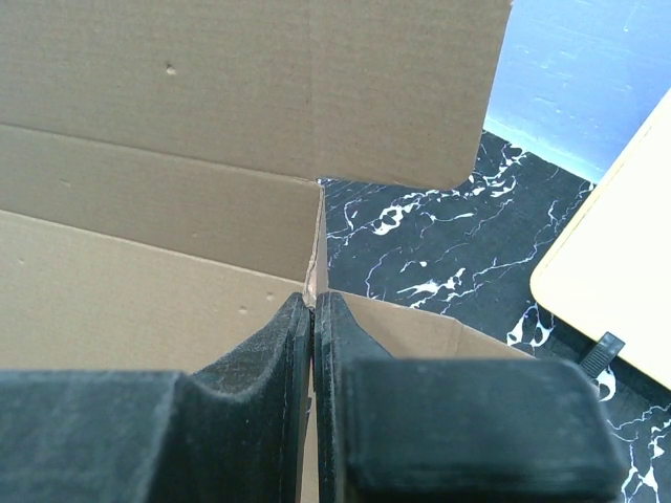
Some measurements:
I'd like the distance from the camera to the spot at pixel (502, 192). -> ~419 millimetres
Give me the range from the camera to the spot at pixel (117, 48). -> ~152 millimetres
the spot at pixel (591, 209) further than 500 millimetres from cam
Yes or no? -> No
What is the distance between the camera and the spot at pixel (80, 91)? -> ~165 millimetres
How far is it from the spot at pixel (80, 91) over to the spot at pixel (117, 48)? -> ~28 millimetres
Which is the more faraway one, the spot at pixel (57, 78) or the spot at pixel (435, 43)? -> The spot at pixel (57, 78)
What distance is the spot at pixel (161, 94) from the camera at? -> ~159 millimetres
